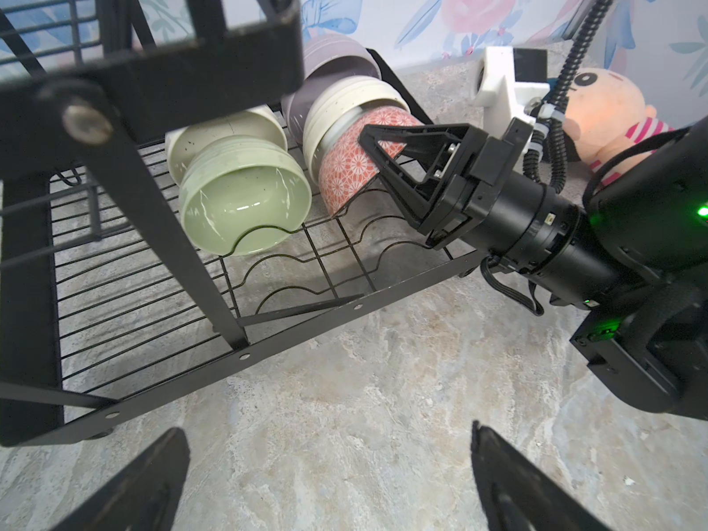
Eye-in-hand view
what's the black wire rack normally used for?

holding and drying dishes

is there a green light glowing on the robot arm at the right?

yes, there is

What's the camera's distance to the cream bowl at pixel x=350, y=106 in m?

around 0.258 metres

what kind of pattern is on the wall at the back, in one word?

floral

